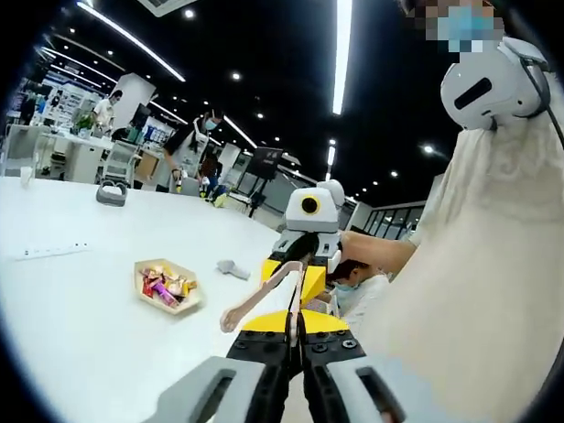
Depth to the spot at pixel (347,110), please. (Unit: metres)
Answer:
Roughly 2.84 m from the viewpoint.
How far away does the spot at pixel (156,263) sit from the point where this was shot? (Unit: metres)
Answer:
Looks like 0.46 m.
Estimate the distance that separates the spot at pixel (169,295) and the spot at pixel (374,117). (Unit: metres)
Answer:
They're about 3.32 m apart.
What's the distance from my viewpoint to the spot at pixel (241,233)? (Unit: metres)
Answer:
I'd say 1.29 m.
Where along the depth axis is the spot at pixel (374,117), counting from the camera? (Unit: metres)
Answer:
The spot at pixel (374,117) sits about 2.61 m away.
